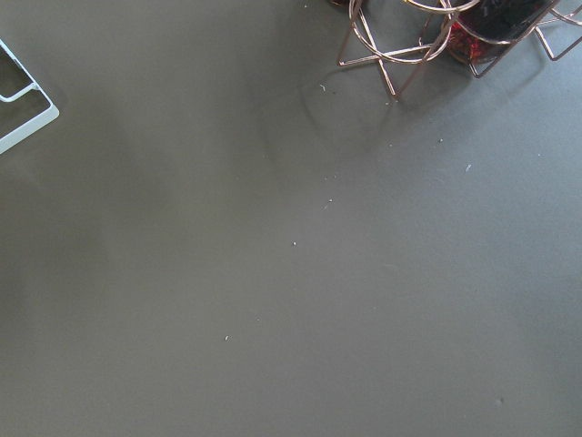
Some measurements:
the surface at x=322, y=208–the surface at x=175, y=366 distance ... 171 mm.
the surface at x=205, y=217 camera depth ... 348 mm.
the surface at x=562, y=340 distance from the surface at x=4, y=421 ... 443 mm.
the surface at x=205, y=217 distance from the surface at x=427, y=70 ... 256 mm.
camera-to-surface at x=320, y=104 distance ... 387 mm.
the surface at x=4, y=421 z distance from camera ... 295 mm.
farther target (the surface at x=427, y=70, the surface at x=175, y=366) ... The surface at x=427, y=70.
